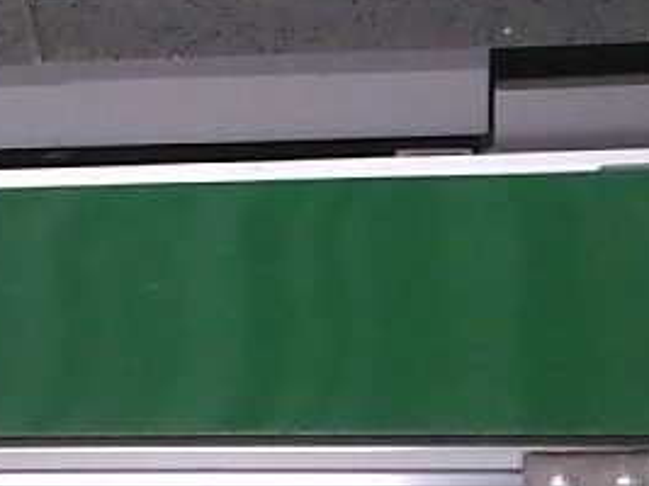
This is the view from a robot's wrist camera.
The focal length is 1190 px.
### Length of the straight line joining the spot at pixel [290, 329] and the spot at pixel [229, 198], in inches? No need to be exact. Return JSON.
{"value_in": 4}

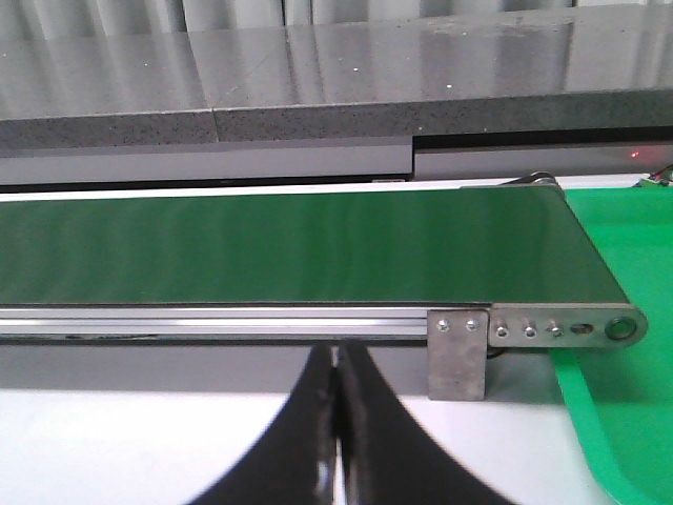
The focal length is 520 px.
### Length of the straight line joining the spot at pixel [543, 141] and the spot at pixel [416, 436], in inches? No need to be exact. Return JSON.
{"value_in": 22}

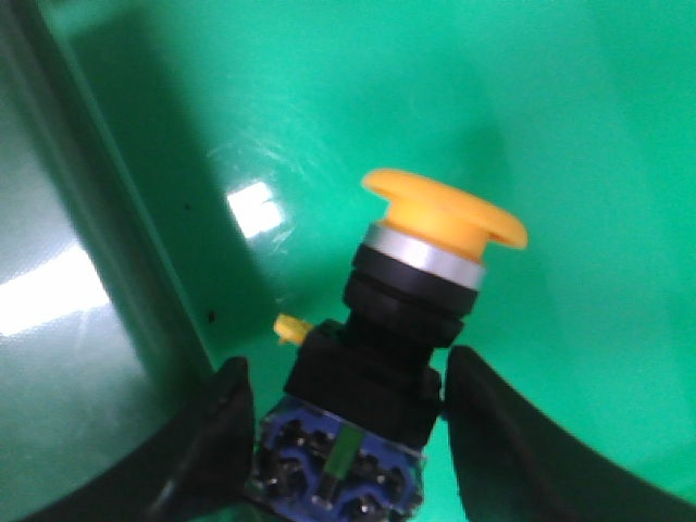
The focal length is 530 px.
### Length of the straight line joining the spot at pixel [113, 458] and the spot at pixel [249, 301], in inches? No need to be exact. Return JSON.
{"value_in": 3}

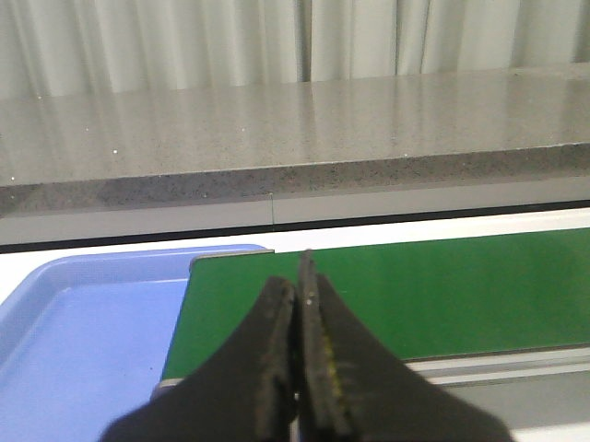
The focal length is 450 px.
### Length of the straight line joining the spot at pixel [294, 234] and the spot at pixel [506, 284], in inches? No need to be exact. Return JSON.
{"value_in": 12}

